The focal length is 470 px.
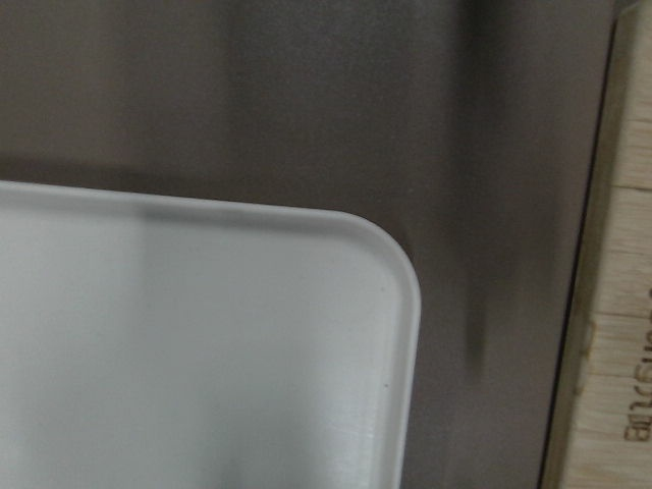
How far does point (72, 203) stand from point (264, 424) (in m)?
0.115

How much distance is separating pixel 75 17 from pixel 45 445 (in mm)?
170

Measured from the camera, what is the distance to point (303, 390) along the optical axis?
0.191 meters

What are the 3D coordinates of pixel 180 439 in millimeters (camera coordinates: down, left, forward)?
(81, 60, 193)

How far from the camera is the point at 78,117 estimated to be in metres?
0.177

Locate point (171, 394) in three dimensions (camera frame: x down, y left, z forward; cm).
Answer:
(6.1, 6.3, 19.1)

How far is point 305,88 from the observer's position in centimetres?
17.6

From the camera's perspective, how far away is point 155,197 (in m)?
0.180

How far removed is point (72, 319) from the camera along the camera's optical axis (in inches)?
7.35

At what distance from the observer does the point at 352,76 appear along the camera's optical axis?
176 millimetres

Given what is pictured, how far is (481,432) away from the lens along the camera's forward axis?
0.193 meters

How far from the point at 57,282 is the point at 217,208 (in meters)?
0.070

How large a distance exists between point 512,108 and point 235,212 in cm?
11.2

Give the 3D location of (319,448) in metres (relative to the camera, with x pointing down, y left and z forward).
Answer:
(0.085, 0.003, 0.194)

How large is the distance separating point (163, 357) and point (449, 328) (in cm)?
11.5

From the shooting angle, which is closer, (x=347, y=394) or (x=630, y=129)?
(x=630, y=129)

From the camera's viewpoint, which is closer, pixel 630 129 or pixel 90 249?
pixel 630 129

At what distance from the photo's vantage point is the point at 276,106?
6.97 inches

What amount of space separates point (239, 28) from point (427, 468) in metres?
0.189

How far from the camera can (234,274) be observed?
0.184 meters
